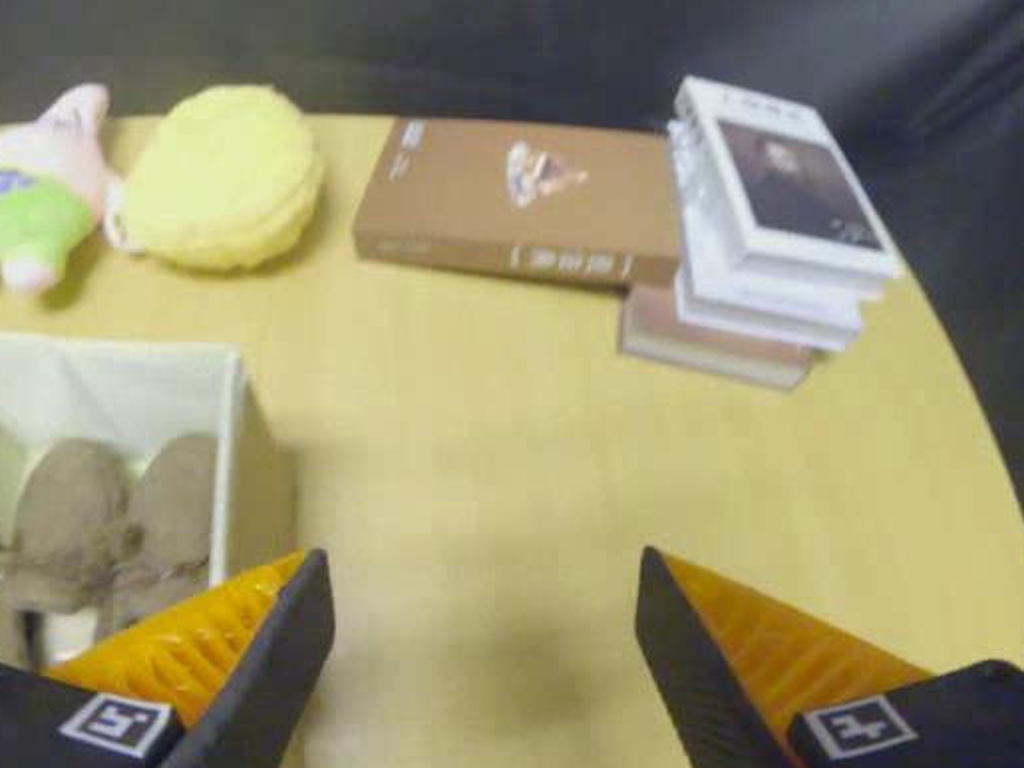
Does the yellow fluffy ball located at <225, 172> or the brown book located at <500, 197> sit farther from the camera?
the brown book
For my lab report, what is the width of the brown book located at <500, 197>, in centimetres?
approx. 26.4 centimetres
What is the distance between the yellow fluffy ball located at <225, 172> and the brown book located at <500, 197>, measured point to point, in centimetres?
approx. 22.4 centimetres
